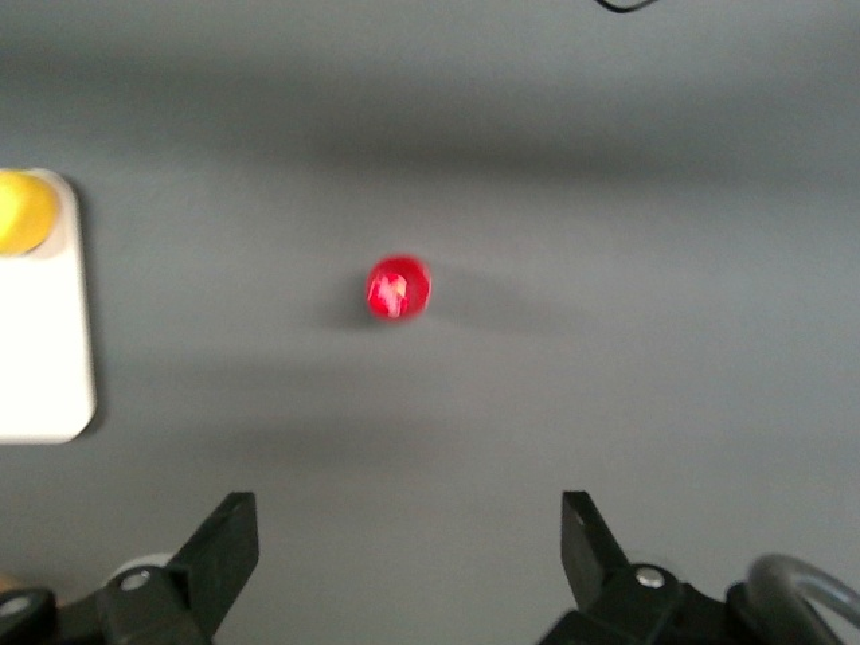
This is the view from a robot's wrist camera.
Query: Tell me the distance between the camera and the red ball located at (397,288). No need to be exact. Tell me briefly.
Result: Around 33 centimetres.
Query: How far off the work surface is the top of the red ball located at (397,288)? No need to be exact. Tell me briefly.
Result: It reaches 17 centimetres.
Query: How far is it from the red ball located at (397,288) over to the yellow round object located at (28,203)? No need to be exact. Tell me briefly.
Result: Around 37 centimetres.
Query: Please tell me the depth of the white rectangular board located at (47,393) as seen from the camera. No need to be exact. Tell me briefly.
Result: 50 centimetres.
